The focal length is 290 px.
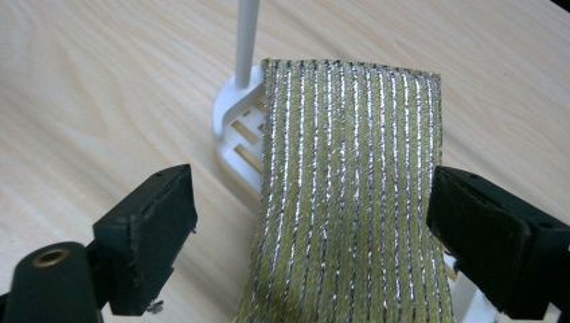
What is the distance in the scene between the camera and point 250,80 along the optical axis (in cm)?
14.9

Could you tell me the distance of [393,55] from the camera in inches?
8.45

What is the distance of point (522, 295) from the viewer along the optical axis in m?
0.062

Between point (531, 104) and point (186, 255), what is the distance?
0.865 feet

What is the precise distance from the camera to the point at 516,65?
234mm

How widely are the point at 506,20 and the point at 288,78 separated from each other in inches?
9.48

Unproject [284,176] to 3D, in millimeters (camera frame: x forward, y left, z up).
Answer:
(125, 0, -7)

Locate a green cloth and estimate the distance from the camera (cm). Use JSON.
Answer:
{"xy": [350, 195], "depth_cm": 12.3}

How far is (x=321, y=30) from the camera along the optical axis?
0.212 m

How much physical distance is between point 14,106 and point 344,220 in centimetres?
18.0

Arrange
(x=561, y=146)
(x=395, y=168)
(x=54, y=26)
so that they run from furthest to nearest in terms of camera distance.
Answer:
(x=561, y=146) > (x=54, y=26) > (x=395, y=168)

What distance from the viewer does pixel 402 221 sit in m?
0.123

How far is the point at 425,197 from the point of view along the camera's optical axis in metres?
0.126

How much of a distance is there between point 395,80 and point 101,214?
156mm

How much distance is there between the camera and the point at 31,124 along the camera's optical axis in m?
0.153

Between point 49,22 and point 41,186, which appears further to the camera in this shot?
point 49,22

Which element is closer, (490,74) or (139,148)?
(139,148)

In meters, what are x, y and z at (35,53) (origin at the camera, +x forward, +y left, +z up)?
(0.169, 0.145, 0.063)
